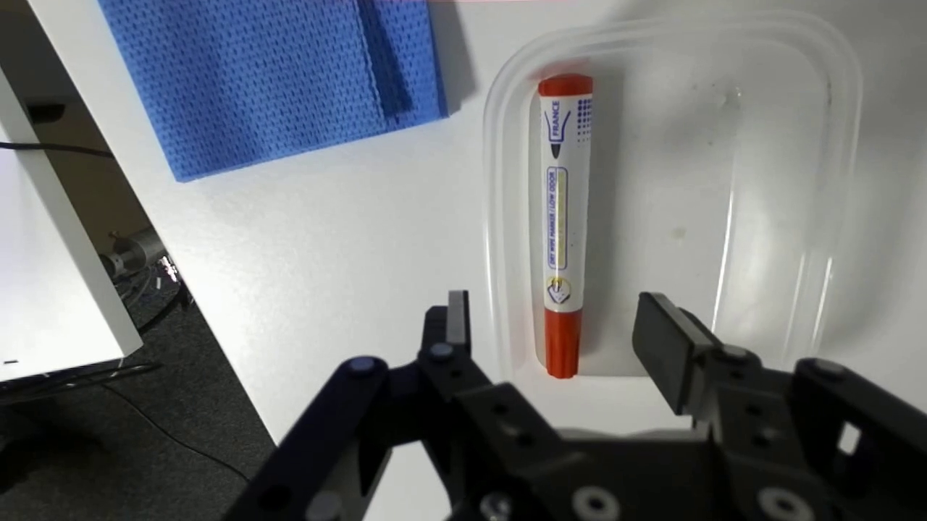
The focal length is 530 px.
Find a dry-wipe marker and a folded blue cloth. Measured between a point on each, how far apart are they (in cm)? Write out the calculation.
Dry-wipe marker: pixel (565, 209), depth ≈ 21.7 cm
Folded blue cloth: pixel (275, 79), depth ≈ 22.4 cm
Gap across the image ≈ 13.3 cm
Depth gap = 22.4 - 21.7 = 0.7 cm
Distance = sqrt(gap across the image^2 + depth gap^2) = sqrt(13.3^2 + 0.7^2) = 13.3 cm
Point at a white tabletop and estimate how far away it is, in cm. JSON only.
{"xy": [361, 239], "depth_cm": 25.6}
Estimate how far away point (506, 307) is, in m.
0.260
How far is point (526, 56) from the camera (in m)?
0.217
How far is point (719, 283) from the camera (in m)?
0.242
